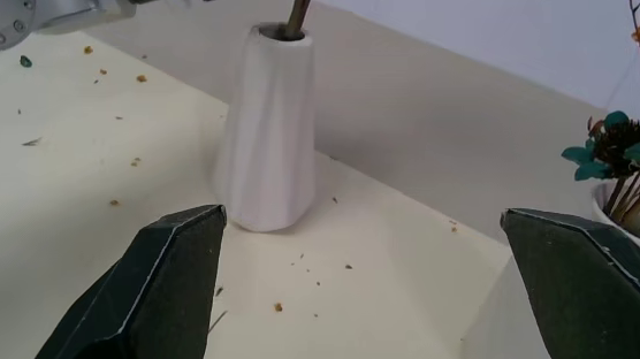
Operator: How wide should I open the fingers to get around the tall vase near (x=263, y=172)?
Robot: Something like 6.1 cm.
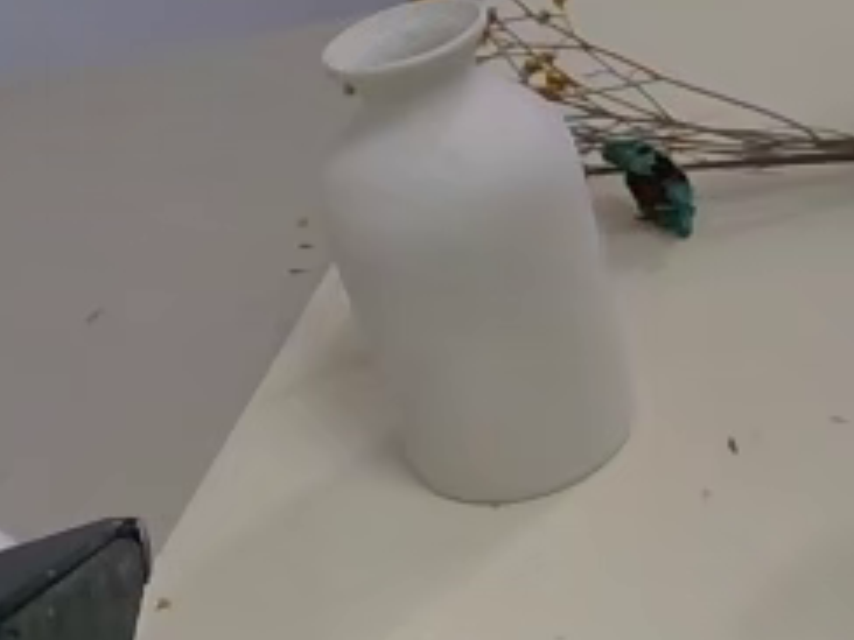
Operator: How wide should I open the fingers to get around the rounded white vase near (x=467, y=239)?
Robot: Something like 7.4 cm.
